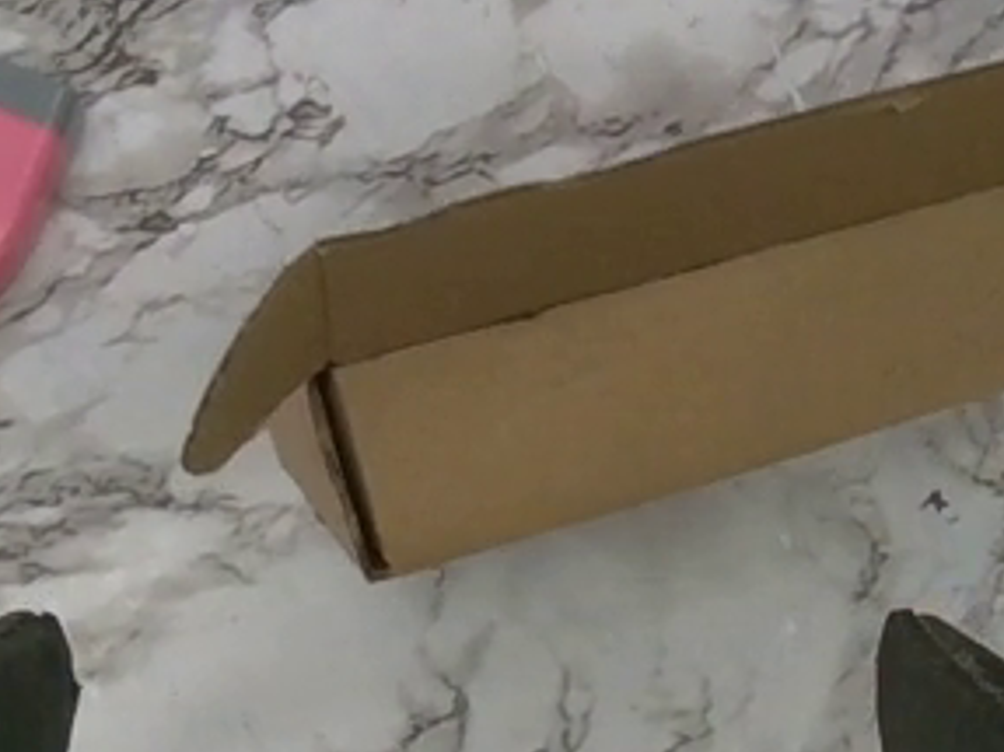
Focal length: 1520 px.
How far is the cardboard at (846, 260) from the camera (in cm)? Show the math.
True span ≈ 4.5 cm
Edges: (803, 116), (895, 421)
Span in the image = √((895 − 803)² + (421 − 116)²) = 319 px
Distance from the camera = focal length × true span / span in the image = 1520 × 4.5 / 319 = 21.4 cm
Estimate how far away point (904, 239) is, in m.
0.212
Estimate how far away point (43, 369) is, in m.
0.322
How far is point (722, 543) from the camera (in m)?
0.345
